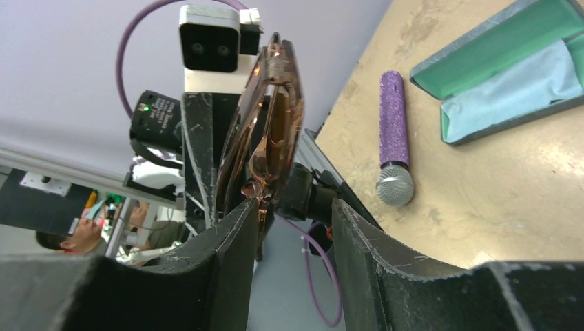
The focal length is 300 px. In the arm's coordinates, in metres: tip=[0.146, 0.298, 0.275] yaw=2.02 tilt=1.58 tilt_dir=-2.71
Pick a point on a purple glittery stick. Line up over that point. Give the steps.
Purple glittery stick: pixel (394, 151)
Going straight down, the gripper lands at: (562, 316)
Offset right in the picture: about -0.065 m
Offset up in the picture: about 0.236 m
Picture right, in the arm's axes = (cos(yaw), sin(yaw)) = (cos(2.02), sin(2.02)) = (-0.434, 0.901)
Picture up, in the arm's axes = (-sin(yaw), cos(yaw)) = (-0.901, -0.434)
Move = offset right * picture right + offset up * picture up = -0.065 * (-0.434, 0.901) + 0.236 * (-0.901, -0.434) = (-0.184, -0.161) m
New position = tip + move = (0.146, 0.298) + (-0.184, -0.161) = (-0.038, 0.137) m
Distance to move = sqrt((-0.184)^2 + (-0.161)^2) = 0.244 m
Lined up to begin with (within 0.02 m)? 0.244 >= 0.02, so no
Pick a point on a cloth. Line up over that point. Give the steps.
Cloth: pixel (540, 82)
Going straight down, the gripper lands at: (562, 316)
Offset right in the picture: about 0.107 m, ignoring height (the point only appears left of the landing spot because of the viewpoint)
Offset up in the picture: about 0.192 m
Picture right, in the arm's axes = (cos(yaw), sin(yaw)) = (cos(2.02), sin(2.02)) = (-0.434, 0.901)
Picture up, in the arm's axes = (-sin(yaw), cos(yaw)) = (-0.901, -0.434)
Move = offset right * picture right + offset up * picture up = 0.107 * (-0.434, 0.901) + 0.192 * (-0.901, -0.434) = (-0.219, 0.013) m
New position = tip + move = (0.146, 0.298) + (-0.219, 0.013) = (-0.073, 0.311) m
Distance to move = sqrt((-0.219)^2 + 0.013^2) = 0.219 m
Lined up to begin with (within 0.02 m)? 0.219 >= 0.02, so no
